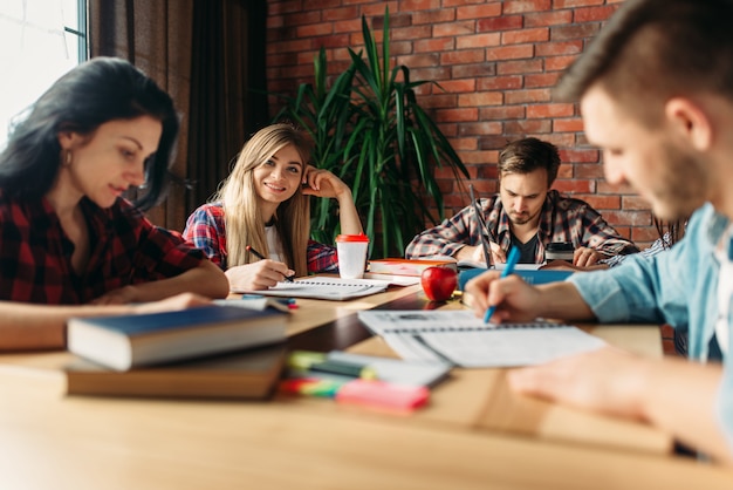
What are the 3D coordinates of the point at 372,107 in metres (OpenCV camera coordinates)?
(0.03, -0.73, 3.36)

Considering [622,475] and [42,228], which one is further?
[42,228]

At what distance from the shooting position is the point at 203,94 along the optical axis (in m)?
3.33

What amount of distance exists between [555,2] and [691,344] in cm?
279

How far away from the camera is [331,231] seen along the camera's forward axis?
129 inches

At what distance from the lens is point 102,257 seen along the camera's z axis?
1.25 meters

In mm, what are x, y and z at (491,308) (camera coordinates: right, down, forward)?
(197, 101, 994)

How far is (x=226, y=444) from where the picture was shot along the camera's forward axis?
0.55 metres

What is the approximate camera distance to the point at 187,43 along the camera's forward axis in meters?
3.23

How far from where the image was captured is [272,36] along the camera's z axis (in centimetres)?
393

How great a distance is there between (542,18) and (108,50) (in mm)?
2181

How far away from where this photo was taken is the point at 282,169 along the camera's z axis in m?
2.16

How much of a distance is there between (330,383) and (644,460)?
0.28 metres

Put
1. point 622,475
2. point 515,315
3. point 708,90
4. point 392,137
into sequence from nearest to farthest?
1. point 622,475
2. point 708,90
3. point 515,315
4. point 392,137

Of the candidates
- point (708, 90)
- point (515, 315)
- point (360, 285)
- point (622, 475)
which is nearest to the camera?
point (622, 475)

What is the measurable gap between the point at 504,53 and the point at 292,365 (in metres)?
3.09

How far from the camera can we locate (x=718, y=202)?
713 millimetres

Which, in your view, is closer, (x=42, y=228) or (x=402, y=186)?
(x=42, y=228)

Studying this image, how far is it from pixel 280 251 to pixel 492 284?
1.34 meters

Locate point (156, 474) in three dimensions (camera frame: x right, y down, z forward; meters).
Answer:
(-0.19, 0.21, 0.57)

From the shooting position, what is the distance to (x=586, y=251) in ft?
6.49

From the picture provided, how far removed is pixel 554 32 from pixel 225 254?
7.43 feet

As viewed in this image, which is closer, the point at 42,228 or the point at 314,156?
the point at 42,228
